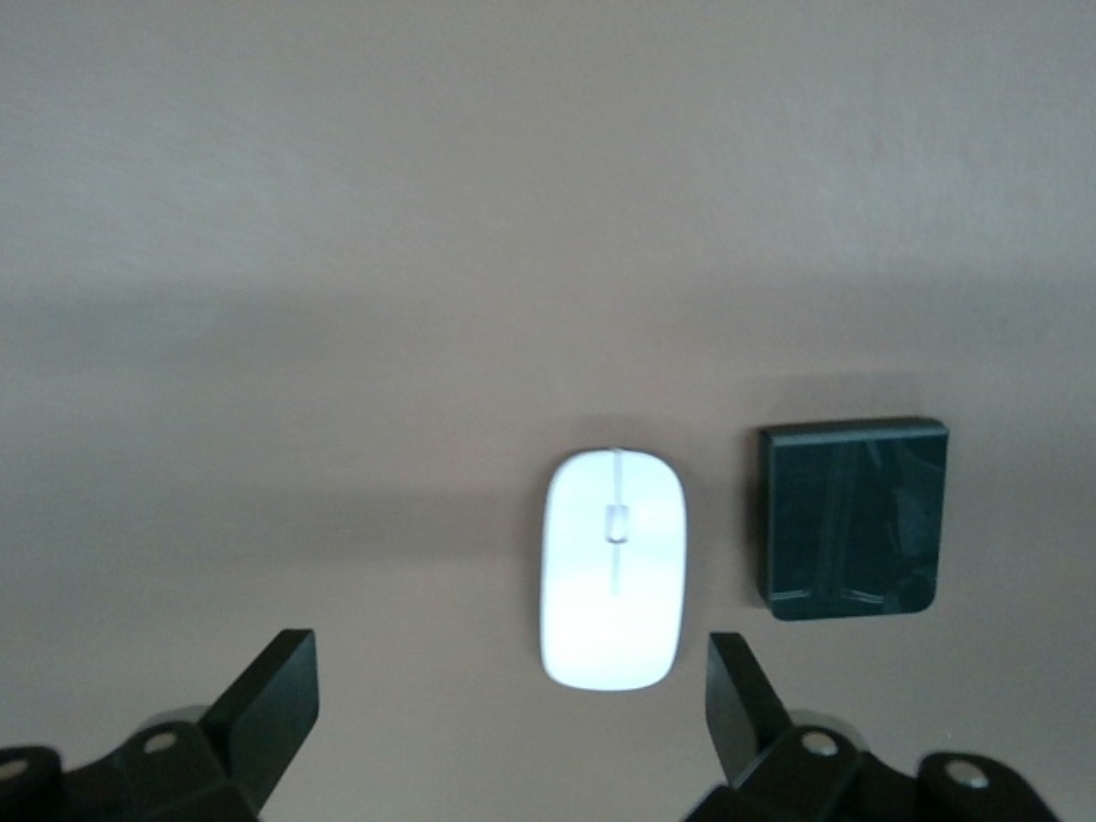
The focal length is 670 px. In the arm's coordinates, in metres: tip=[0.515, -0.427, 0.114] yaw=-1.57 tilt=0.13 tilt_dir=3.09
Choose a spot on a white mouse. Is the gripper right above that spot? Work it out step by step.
White mouse: at (613, 569)
Going straight down, the gripper lands at: (531, 498)
Gap right in the picture ≈ 0.034 m
Gap up in the picture ≈ -0.022 m
Picture right, in the arm's axes = (cos(yaw), sin(yaw)) = (cos(-1.57), sin(-1.57)) = (0.001, -1.000)
Picture up, in the arm's axes = (-sin(yaw), cos(yaw)) = (1.000, 0.001)
Move = gap right × picture right + gap up × picture up = 0.034 × (0.001, -1.000) + (-0.022) × (1.000, 0.001) = (-0.022, -0.034) m
Goal = tip + move = (0.515, -0.427) + (-0.022, -0.034) = (0.493, -0.461) m
Length of the move = √((-0.022)² + (-0.034)²) = 0.040 m
Lined up (within 0.02 m)? 0.040 ≥ 0.02, so no
